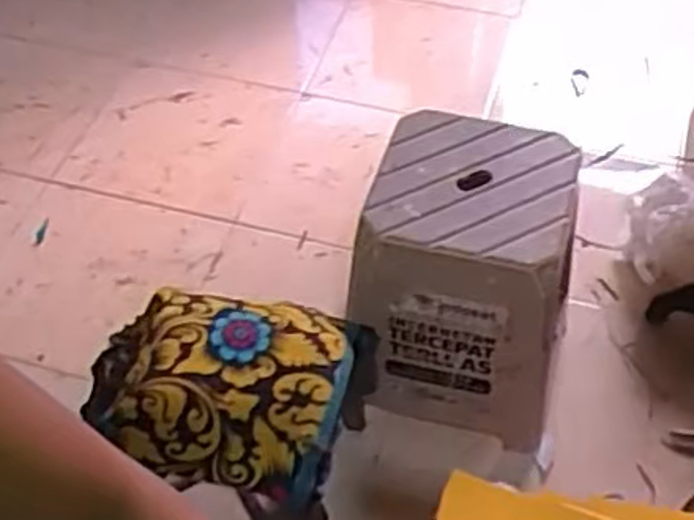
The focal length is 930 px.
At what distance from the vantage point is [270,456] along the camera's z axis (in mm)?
1111

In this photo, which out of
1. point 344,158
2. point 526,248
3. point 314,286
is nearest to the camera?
point 526,248

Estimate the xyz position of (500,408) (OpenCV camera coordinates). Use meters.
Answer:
(0.239, 0.231, 1.443)

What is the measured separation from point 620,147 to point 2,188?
133.2cm

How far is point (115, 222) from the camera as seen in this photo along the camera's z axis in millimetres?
1877

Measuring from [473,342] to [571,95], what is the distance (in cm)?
102.2

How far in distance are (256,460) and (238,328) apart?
0.18 m

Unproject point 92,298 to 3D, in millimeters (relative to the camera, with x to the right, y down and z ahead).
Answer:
(-481, 73, 1749)

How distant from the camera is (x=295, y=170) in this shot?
1.97 m

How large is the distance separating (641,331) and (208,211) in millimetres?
865

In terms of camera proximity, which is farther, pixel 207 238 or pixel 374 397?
pixel 207 238

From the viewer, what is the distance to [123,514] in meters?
0.39

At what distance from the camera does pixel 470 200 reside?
129.9 cm

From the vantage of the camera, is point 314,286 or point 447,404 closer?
point 447,404

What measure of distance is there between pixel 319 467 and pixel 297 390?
0.316 ft

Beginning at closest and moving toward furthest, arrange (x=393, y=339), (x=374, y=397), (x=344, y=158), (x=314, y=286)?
(x=393, y=339)
(x=374, y=397)
(x=314, y=286)
(x=344, y=158)

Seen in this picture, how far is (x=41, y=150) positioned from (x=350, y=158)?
2.199ft

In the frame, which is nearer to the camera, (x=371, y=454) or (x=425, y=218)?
(x=425, y=218)

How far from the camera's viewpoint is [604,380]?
161.6 centimetres

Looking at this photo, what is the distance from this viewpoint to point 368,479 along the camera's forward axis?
1.49 metres

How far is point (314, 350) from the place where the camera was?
117.1 centimetres

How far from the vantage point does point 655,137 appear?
2.06 metres

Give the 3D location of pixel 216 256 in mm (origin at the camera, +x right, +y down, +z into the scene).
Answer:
(-256, -8, 1824)
